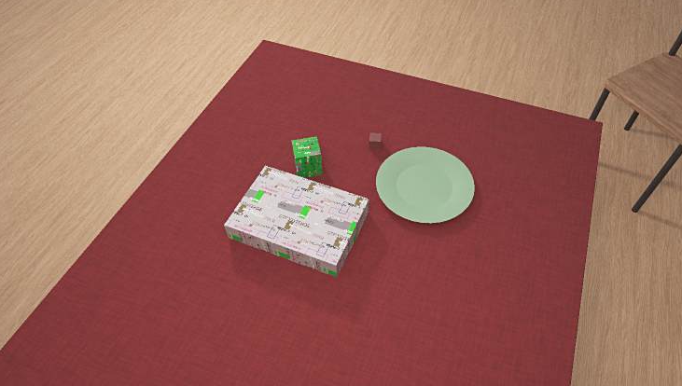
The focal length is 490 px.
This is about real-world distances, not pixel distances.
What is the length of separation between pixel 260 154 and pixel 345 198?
12.33 inches

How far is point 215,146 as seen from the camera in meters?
1.391

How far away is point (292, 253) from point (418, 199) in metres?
0.356

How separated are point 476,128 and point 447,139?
0.326 feet

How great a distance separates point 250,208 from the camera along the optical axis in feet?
3.887

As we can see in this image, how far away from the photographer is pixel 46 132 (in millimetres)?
2575

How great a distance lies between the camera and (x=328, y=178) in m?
1.309

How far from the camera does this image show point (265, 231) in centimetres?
114.2

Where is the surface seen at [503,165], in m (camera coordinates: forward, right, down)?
(1.320, 0.441, -0.075)

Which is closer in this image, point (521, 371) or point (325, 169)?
point (521, 371)

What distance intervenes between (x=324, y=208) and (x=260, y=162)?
274mm

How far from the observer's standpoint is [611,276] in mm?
1971

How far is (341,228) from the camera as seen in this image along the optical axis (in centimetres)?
114.1

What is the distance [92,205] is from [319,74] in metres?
1.337

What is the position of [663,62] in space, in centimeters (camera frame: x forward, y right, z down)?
(209.1, 140.4, -57.1)

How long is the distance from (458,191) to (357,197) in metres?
0.270

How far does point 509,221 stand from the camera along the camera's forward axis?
120.7 cm

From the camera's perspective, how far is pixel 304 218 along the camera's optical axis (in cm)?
116.2

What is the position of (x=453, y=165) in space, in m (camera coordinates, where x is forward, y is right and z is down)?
(1.308, 0.302, -0.074)
